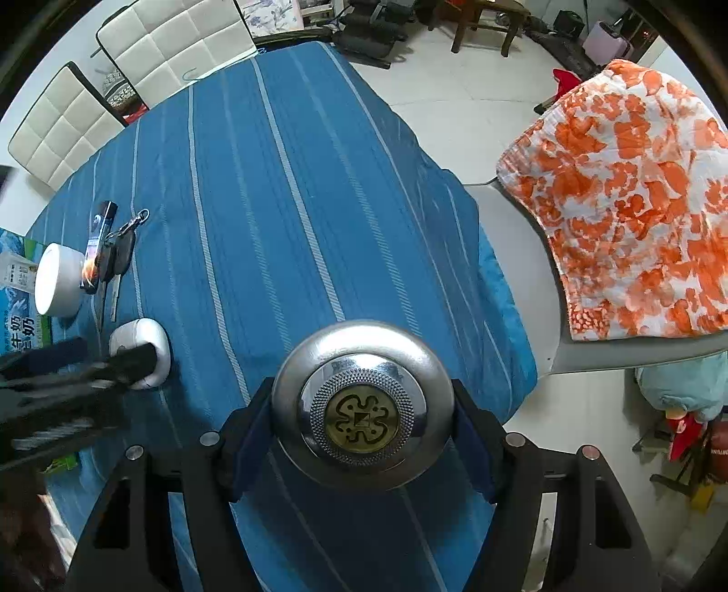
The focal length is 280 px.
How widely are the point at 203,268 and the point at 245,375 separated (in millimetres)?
71

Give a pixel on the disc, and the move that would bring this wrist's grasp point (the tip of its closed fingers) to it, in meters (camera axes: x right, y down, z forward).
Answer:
[364, 405], offset (0.000, -0.004, -0.039)

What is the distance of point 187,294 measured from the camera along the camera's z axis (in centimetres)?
15.1

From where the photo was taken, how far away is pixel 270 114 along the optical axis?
162 millimetres

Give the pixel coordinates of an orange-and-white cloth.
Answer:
(637,205)

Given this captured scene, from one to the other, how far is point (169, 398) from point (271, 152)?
17.6 cm

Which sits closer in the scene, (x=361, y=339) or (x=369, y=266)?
(x=361, y=339)

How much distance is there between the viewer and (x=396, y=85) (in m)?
0.976

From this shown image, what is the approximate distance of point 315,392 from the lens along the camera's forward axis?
0.092 meters

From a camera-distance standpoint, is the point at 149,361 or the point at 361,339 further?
the point at 149,361

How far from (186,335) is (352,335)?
11.8cm

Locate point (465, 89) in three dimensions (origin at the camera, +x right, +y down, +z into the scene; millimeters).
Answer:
(500, -1051, 969)

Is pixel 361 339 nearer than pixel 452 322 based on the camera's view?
Yes

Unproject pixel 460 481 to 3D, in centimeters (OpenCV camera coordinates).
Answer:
(5.9, 10.3, 13.6)

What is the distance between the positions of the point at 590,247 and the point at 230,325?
1.603 ft

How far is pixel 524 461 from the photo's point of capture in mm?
60

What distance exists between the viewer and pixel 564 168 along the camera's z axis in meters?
0.309

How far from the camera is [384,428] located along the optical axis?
9.0cm

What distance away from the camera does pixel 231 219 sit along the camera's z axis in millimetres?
155
